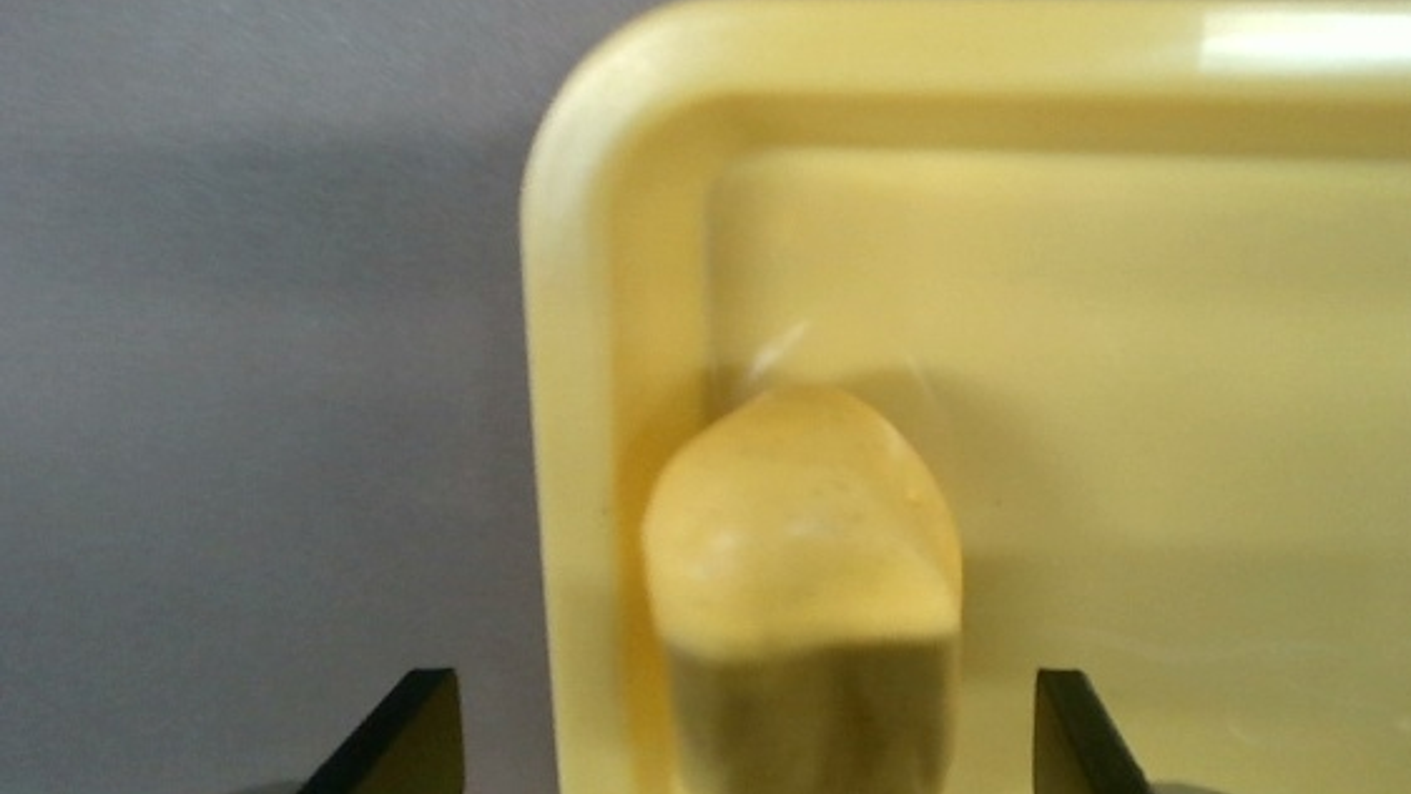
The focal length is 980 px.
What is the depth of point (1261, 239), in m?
0.180
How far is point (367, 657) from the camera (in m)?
0.234
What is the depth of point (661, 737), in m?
0.213
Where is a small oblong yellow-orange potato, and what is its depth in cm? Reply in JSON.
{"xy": [799, 541], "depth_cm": 16.6}
